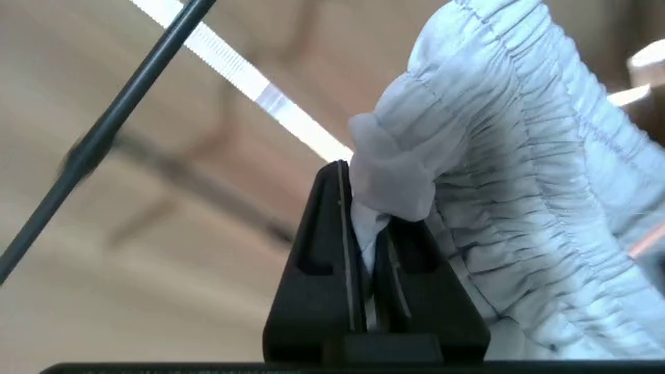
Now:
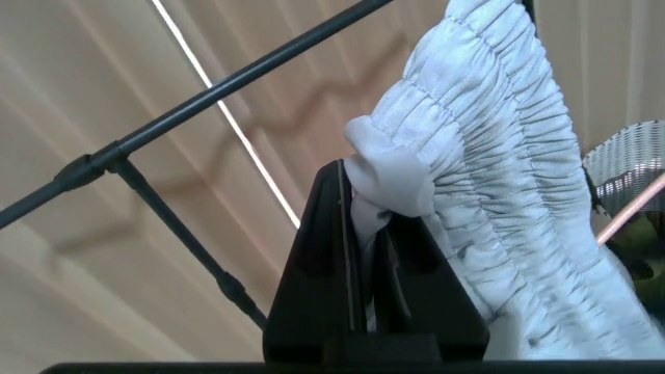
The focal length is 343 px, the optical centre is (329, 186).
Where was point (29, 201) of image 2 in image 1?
[49, 201]
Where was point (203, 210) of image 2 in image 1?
[233, 164]
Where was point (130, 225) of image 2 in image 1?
[168, 202]
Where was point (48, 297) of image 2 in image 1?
[127, 282]
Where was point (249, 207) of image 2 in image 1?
[279, 148]
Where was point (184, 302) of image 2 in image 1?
[249, 257]
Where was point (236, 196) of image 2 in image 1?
[262, 141]
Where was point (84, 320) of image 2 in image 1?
[166, 294]
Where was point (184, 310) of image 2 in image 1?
[251, 264]
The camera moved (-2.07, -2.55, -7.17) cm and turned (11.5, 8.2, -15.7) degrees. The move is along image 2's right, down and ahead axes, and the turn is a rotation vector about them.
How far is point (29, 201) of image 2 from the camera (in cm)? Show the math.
Same point in image 1: (49, 201)
Lens distortion: small
Without the rotation = (49, 201) rotated by (-11.5, -8.2, 15.7) degrees = (-49, 181)
Shift in x = -49 - 29 = -78 px
Pixels from centre = -49 - 329 = -378 px
Depth = (focal length * move right - pixels from centre * move ahead) / shift = (343 * (-2.07) - (-378) * (-7.17)) / (-78) = (-710.01 - 2710.26) / (-78) = -3420.27 / (-78) = 43.8 cm
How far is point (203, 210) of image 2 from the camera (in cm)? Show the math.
Same point in image 1: (233, 164)
Lens distortion: small
Without the rotation = (233, 164) rotated by (-11.5, -8.2, 15.7) degrees = (179, 199)
Shift in x = 179 - 203 = -24 px
Pixels from centre = 179 - 329 = -150 px
Depth = (focal length * move right - pixels from centre * move ahead) / shift = (343 * (-2.07) - (-150) * (-7.17)) / (-24) = (-710.01 - 1075.5) / (-24) = -1785.51 / (-24) = 74.4 cm
